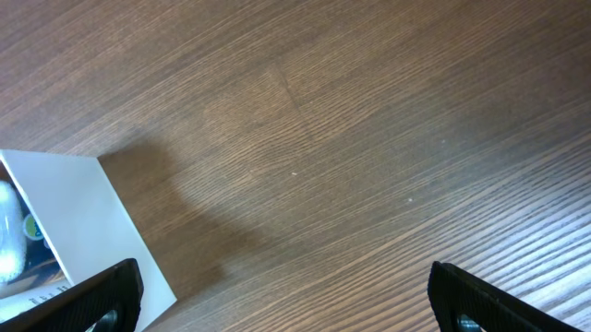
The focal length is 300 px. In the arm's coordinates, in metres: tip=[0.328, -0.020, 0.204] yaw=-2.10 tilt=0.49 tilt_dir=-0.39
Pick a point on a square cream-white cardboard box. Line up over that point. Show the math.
Square cream-white cardboard box: at (62, 183)
Spot straight below the gripper: (309, 210)
Gap right in the image ≈ -0.224 m
Gap up in the image ≈ 0.025 m
Image right, in the arm's axes = (cos(yaw), sin(yaw)) = (cos(-2.10), sin(-2.10)) = (-0.505, -0.863)
Image up, in the arm's axes = (-sin(yaw), cos(yaw)) = (0.863, -0.505)
Move = gap right · image right + gap up · image up = -0.224 · (-0.505, -0.863) + 0.025 · (0.863, -0.505) = (0.135, 0.181) m
New position = tip + move = (0.328, -0.020) + (0.135, 0.181) = (0.463, 0.161) m
Length of the move = √(0.135² + 0.181²) = 0.226 m
Lined up before moving (within 0.02 m)? 0.226 ≥ 0.02, so no
